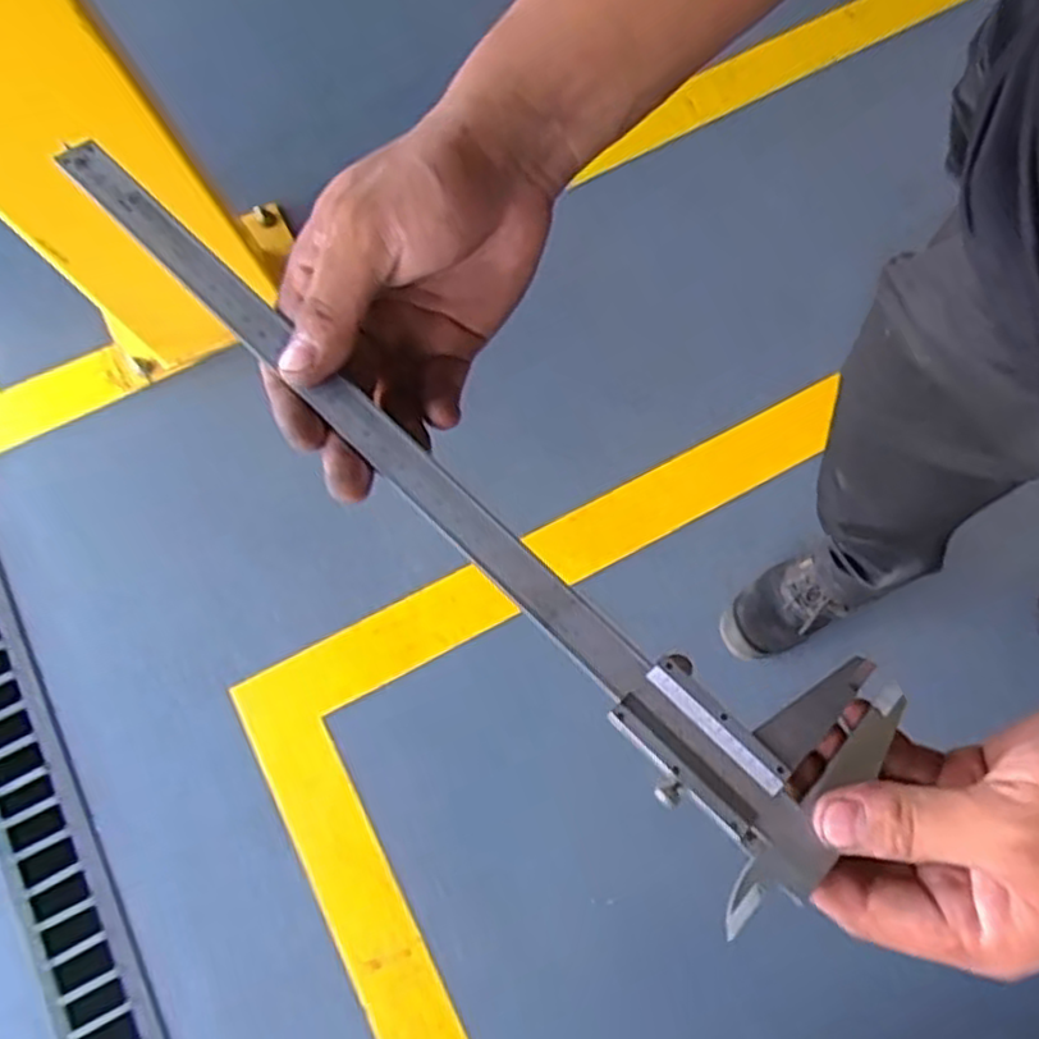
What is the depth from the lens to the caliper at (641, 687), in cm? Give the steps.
Edges: (73, 144), (749, 922)
Actual size across the line of sight ≈ 39.1 cm
Size in pixels = √((749 - 73)² + (922 - 144)²) = 1031 px
Focal length ≈ 850 px
Depth = focal length · actual size / size in pixels = 850 · 39.1 / 1031 = 32.2 cm
